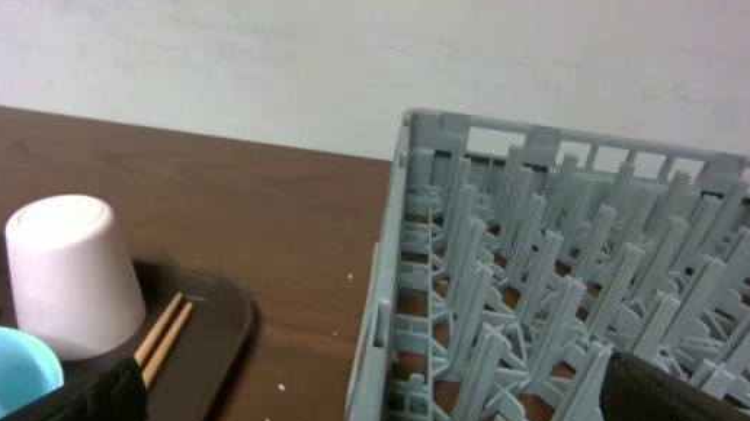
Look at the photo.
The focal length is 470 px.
The range from the camera to the white cup located at (80,309) is 11 inches.
The overall length of the white cup located at (80,309) works out to 4 inches.
The shallow black rectangular tray lies at roughly 13 inches from the camera.
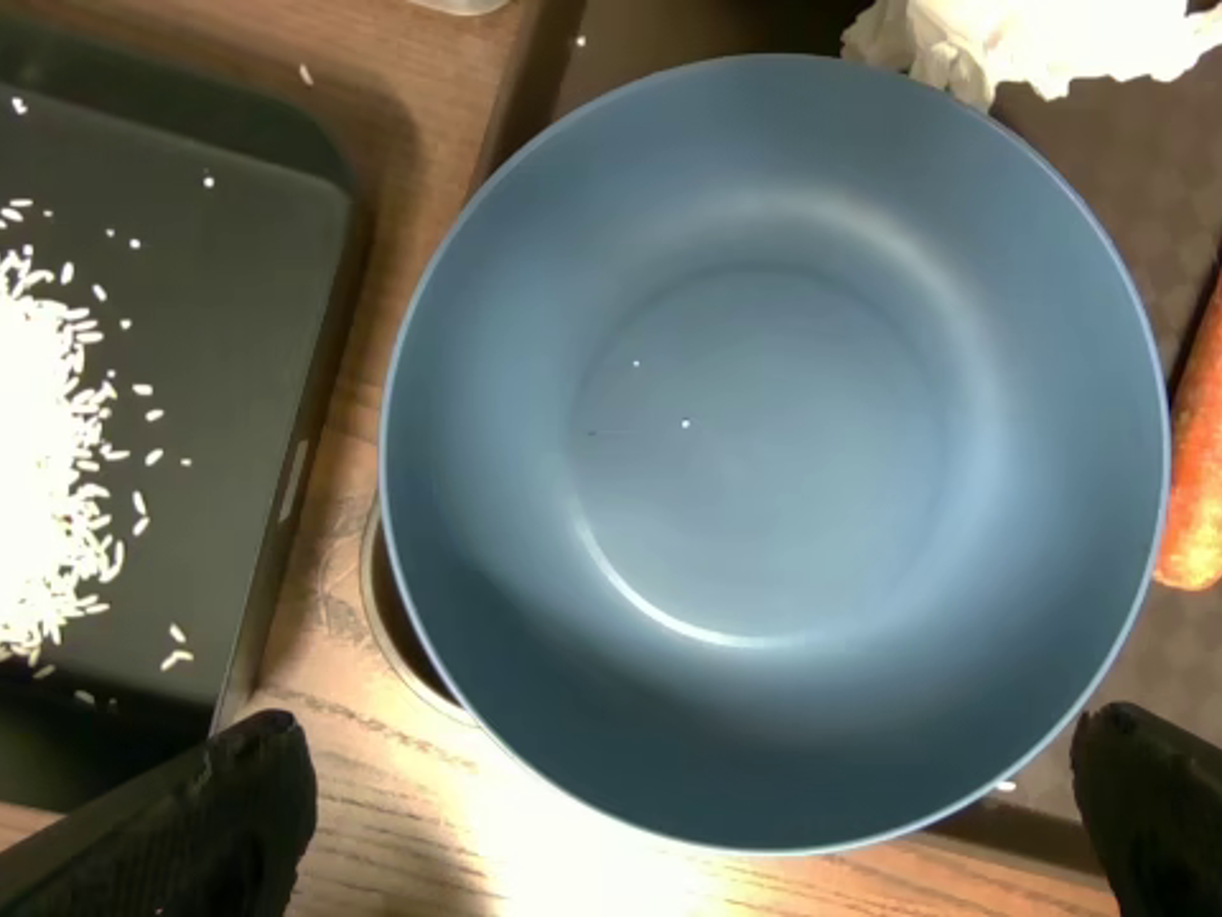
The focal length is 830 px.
The range from the camera to the dark bowl is 10 inches.
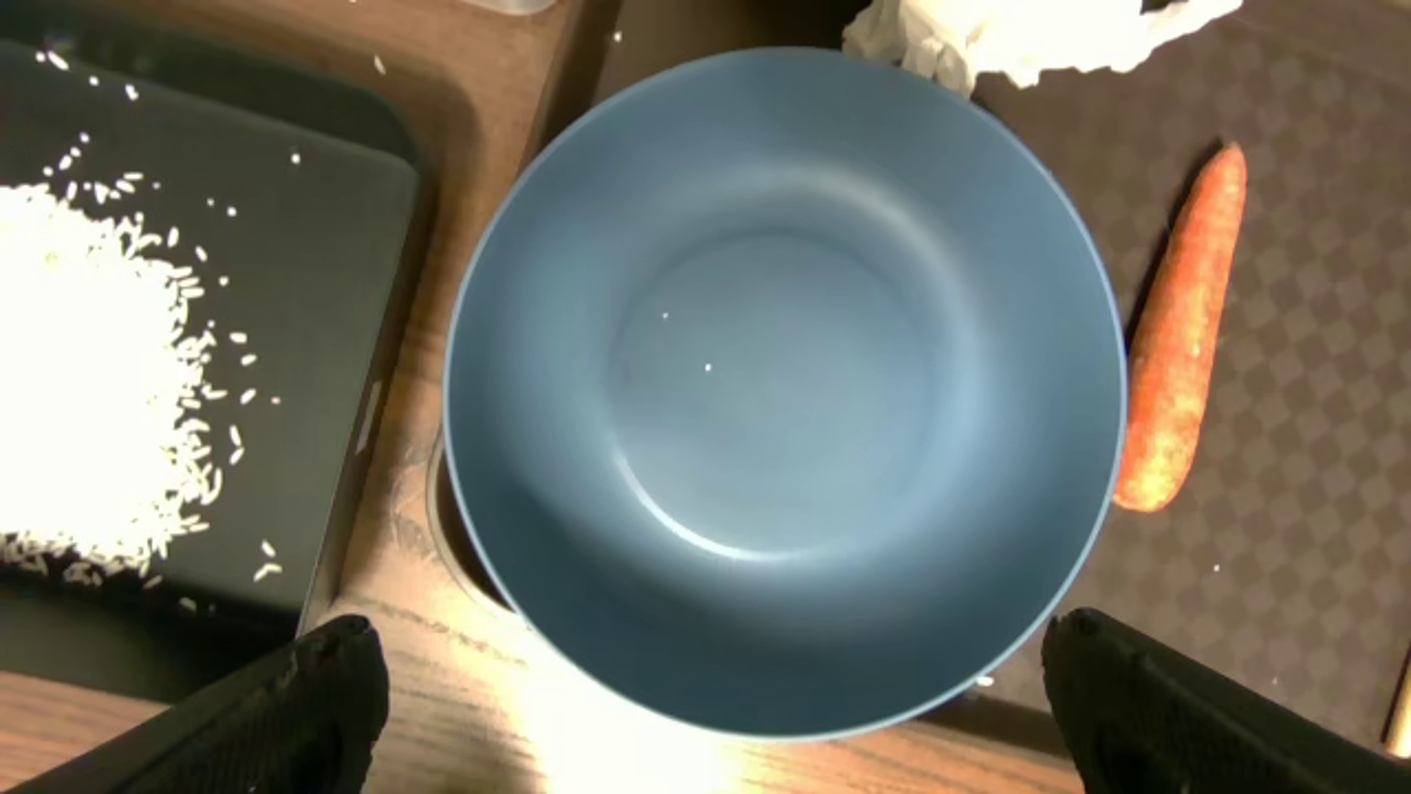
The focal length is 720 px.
The range from the camera to the carrot is 10 inches.
